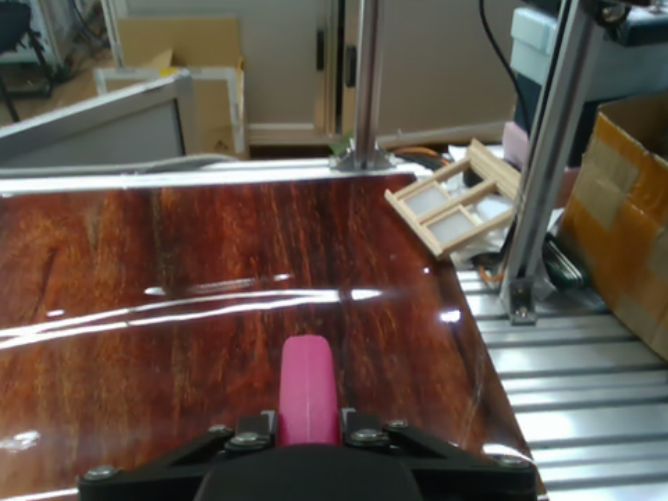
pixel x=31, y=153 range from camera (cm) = 109.3
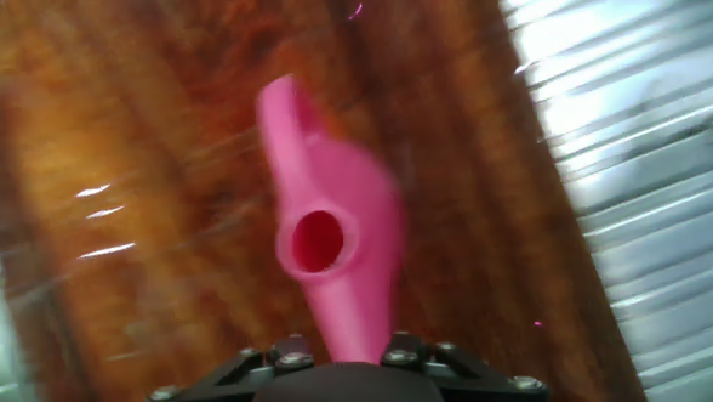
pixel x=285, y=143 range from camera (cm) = 35.6
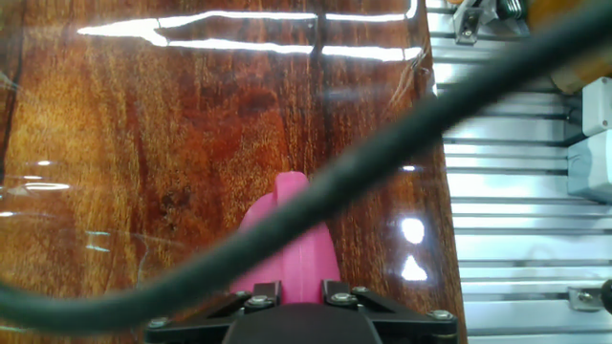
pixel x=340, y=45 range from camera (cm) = 59.5
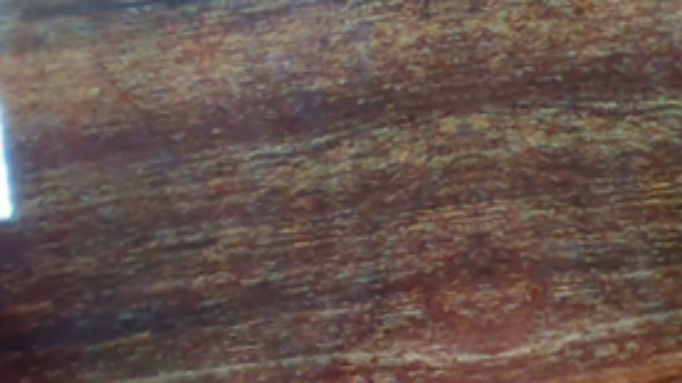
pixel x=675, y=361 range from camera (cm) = 42.0
